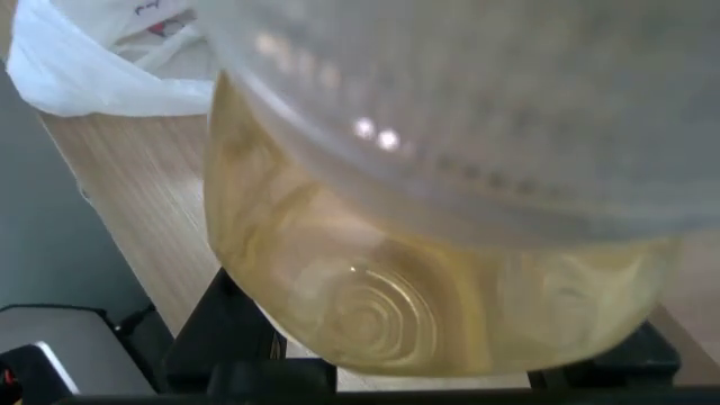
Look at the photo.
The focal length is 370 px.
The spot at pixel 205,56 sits 16.8in from the camera.
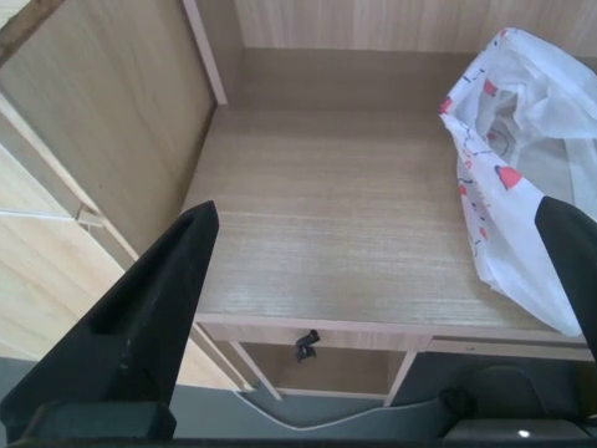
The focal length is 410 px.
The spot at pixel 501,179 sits 15.1in from the camera.
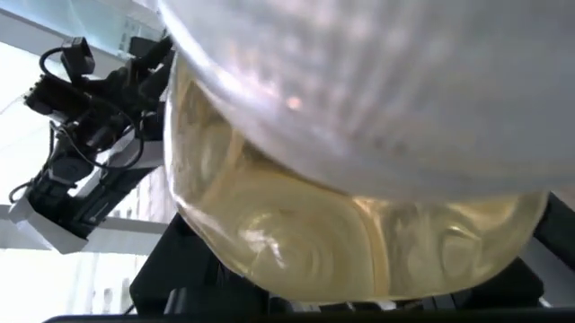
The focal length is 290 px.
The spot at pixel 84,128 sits 16.5in from the camera.
